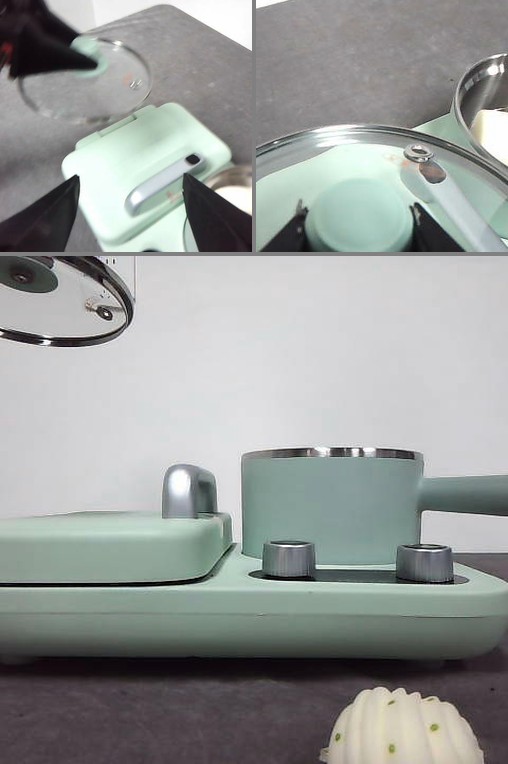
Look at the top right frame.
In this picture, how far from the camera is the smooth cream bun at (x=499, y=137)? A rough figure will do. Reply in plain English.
The depth of the smooth cream bun at (x=499, y=137) is 36 cm.

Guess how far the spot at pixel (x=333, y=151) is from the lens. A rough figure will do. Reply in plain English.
Judging by eye, the spot at pixel (x=333, y=151) is 19 cm from the camera.

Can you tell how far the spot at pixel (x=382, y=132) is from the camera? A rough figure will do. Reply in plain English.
The camera depth at the spot at pixel (x=382, y=132) is 20 cm.

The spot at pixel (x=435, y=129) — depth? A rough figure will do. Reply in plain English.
The camera depth at the spot at pixel (x=435, y=129) is 44 cm.

